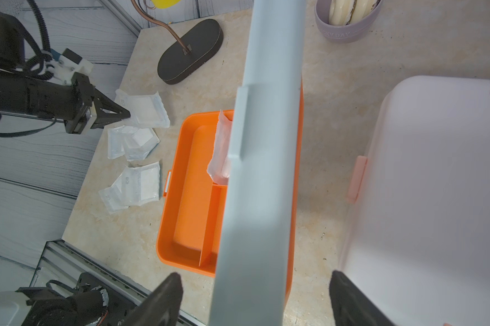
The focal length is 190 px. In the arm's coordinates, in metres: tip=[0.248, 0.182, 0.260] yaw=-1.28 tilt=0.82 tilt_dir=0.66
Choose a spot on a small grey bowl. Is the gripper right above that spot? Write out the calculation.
Small grey bowl: at (348, 33)
Where the gripper would land: (310, 241)
Offset right in the image ≈ 0.096 m
Offset up in the image ≈ 0.335 m
Image right, in the arm's axes = (cos(yaw), sin(yaw)) = (cos(-1.28), sin(-1.28)) = (0.287, -0.958)
Image up, in the arm's axes = (-sin(yaw), cos(yaw)) = (0.958, 0.287)
Move = offset right × image right + offset up × image up = 0.096 × (0.287, -0.958) + 0.335 × (0.958, 0.287) = (0.348, 0.004) m
Target = tip + move = (0.248, 0.182) + (0.348, 0.004) = (0.596, 0.186) m
Length of the move = √(0.348² + 0.004²) = 0.348 m
Lined up (within 0.02 m)? 0.348 ≥ 0.02, so no
